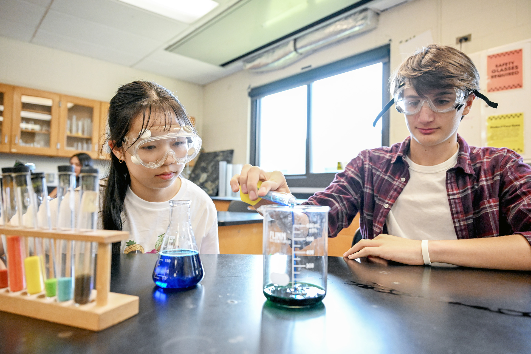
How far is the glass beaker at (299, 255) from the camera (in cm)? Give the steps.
Edges: (294, 205), (294, 306)
Real size ~ 17.8 cm
Apparent size = 306 - 205 = 101 px
Focal length ~ 320 px
Depth = focal length * real size / apparent size = 320 * 17.8 / 101 = 56.4 cm
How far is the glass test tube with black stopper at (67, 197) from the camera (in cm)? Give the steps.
Edges: (67, 165), (65, 230)
Real size ~ 10.0 cm
Apparent size = sqrt((67 - 65)**2 + (230 - 165)**2) = 65 px
Depth = focal length * real size / apparent size = 320 * 10.0 / 65 = 49.2 cm
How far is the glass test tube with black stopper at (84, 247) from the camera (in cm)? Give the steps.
Edges: (90, 167), (81, 304)
Real size ~ 20.6 cm
Apparent size = sqrt((90 - 81)**2 + (304 - 167)**2) = 137 px
Depth = focal length * real size / apparent size = 320 * 20.6 / 137 = 48.1 cm
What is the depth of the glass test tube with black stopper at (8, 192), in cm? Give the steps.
Edges: (8, 167), (10, 221)
Real size ~ 9.0 cm
Apparent size = sqrt((10 - 8)**2 + (221 - 167)**2) = 54 px
Depth = focal length * real size / apparent size = 320 * 9.0 / 54 = 53.3 cm
